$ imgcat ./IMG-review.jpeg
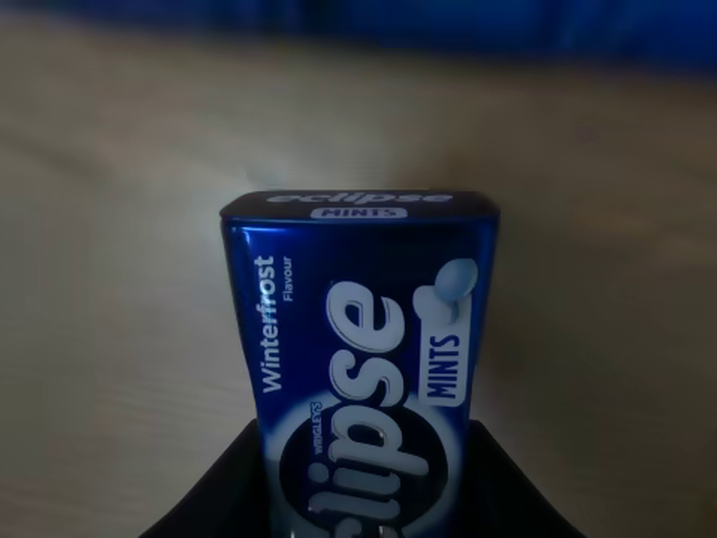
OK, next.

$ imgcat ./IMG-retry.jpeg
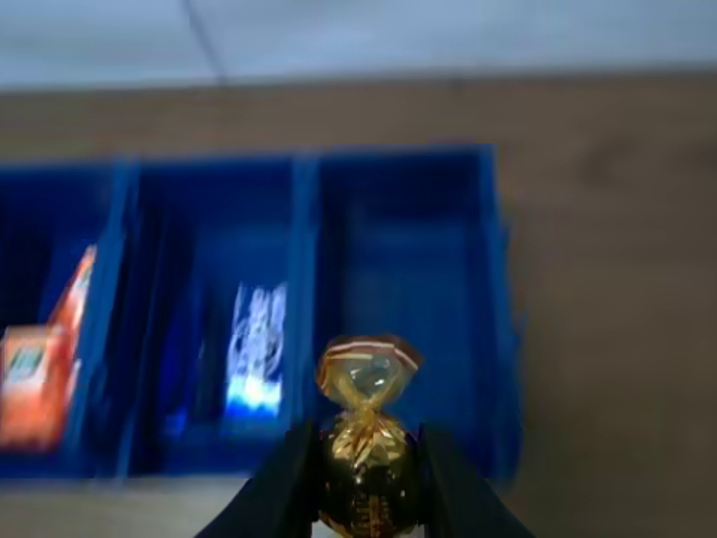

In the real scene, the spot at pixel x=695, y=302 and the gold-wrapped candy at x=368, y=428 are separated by twelve inches, point to point.
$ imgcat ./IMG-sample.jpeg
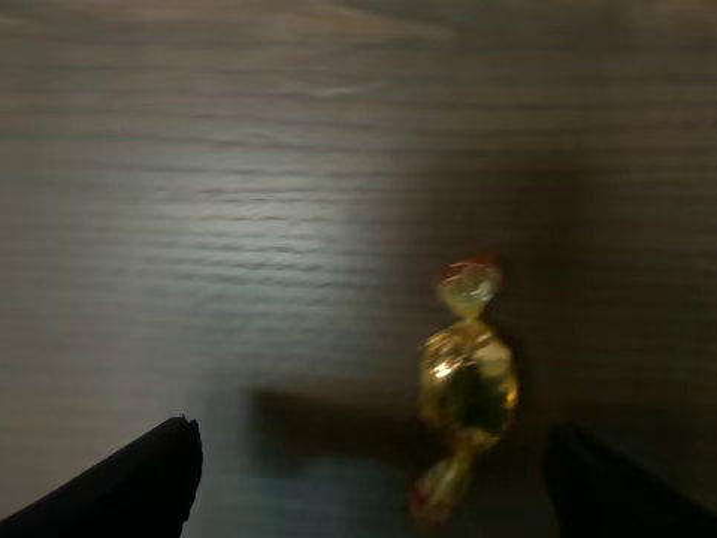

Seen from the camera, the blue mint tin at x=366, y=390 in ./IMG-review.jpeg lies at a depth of three inches.
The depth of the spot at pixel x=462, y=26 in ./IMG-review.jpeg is seven inches.
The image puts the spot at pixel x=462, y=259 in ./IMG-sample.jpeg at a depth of four inches.
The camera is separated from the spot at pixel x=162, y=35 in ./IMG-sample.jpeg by five inches.
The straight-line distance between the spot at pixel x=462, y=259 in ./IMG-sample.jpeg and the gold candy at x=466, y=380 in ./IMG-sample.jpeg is one inch.
